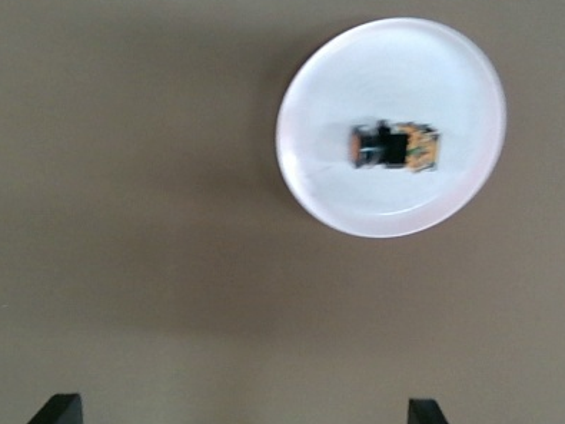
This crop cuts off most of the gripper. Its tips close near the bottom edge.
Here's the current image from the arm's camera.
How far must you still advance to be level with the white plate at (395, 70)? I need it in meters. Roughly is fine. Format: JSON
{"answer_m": 0.30}

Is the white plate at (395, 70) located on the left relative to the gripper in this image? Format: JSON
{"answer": false}

